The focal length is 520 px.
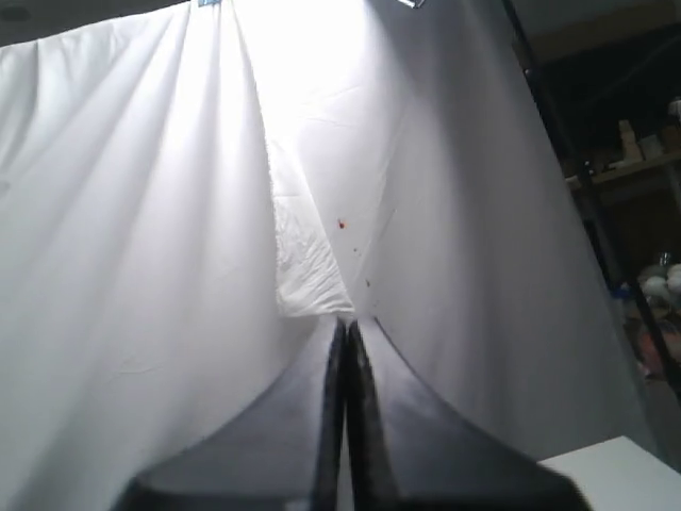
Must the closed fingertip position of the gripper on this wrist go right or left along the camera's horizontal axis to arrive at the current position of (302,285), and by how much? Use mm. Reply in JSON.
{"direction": "left", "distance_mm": 70}

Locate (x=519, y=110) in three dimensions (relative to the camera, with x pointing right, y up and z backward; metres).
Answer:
(0.371, 0.257, -1.084)

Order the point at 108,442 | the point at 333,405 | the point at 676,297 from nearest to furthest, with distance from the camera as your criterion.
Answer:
the point at 333,405 → the point at 108,442 → the point at 676,297

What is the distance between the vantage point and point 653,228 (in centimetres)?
330.6

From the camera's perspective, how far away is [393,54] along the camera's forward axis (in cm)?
106.0

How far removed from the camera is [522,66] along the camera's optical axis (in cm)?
112.0

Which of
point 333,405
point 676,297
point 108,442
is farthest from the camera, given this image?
point 676,297

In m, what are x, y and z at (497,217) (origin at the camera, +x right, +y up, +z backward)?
(0.322, 0.036, -1.071)

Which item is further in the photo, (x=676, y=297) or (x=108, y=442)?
(x=676, y=297)

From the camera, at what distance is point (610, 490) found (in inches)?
22.51

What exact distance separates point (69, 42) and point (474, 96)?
808mm

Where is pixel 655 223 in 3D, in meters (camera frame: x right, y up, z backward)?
(1.977, 0.077, -3.306)

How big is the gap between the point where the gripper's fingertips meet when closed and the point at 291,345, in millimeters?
923

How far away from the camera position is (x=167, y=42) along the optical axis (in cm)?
102.9

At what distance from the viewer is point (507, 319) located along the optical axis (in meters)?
1.062

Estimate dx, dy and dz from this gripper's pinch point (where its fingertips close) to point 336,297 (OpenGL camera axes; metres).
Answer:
(-0.006, -0.085, -0.875)

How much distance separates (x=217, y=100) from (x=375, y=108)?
310 millimetres

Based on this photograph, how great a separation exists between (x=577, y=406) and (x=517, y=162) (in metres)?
0.501

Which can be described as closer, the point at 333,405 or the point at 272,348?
the point at 333,405

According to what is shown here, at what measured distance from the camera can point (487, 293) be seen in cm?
106.3

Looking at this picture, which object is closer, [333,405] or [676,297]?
[333,405]

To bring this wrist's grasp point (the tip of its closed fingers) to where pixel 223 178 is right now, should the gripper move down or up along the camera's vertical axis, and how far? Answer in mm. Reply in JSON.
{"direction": "up", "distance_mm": 144}

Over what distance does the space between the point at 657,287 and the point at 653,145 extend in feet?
3.203

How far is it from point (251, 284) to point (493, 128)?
0.582 meters

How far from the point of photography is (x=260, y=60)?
3.390ft

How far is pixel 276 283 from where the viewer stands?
1.008 m

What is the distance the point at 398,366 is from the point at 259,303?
0.941 meters
